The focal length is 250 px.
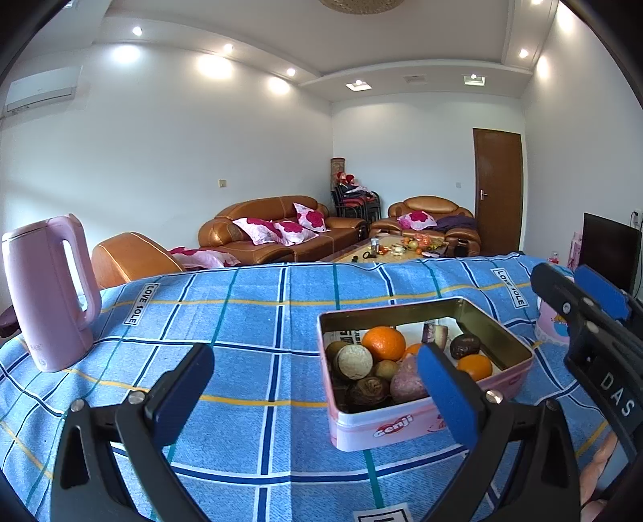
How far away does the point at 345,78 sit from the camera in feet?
9.513

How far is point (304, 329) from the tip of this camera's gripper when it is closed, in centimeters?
18.2

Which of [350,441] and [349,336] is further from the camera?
[349,336]

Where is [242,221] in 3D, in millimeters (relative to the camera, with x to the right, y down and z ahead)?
(-712, -526, 2308)

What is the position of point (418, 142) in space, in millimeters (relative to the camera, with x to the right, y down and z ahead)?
(1752, -2235, 3440)

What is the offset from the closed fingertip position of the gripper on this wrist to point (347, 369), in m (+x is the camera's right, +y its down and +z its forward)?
(0.029, 0.048, 0.072)

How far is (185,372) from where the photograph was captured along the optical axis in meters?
0.080

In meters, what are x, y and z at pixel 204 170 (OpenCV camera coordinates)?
(-1.168, -1.116, 2.261)

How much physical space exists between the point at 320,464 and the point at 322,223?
313.6 centimetres

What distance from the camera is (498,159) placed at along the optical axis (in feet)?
9.184

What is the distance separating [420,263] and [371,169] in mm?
4158

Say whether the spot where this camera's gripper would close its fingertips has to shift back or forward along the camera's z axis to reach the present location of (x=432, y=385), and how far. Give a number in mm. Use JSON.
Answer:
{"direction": "back", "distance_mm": 42}

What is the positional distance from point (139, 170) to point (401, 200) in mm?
3818

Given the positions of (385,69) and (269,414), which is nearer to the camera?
(269,414)

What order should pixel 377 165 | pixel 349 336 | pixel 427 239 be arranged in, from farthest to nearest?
pixel 377 165 → pixel 427 239 → pixel 349 336

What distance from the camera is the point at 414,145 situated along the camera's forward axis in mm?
3494

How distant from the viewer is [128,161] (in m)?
1.544

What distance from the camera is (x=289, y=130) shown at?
3.216 metres

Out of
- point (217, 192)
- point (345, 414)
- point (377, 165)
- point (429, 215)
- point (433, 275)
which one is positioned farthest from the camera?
point (377, 165)

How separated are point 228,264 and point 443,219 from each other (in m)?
2.876

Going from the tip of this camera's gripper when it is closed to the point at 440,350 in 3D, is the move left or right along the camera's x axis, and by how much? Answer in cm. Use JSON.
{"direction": "right", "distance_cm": 5.7}

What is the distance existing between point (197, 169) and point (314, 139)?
2301mm

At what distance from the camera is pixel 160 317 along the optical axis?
31.2 centimetres

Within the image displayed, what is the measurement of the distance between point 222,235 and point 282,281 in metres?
2.085

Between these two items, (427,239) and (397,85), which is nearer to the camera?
(427,239)

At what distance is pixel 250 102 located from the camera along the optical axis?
8.285 ft

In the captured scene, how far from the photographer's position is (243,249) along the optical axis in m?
1.995
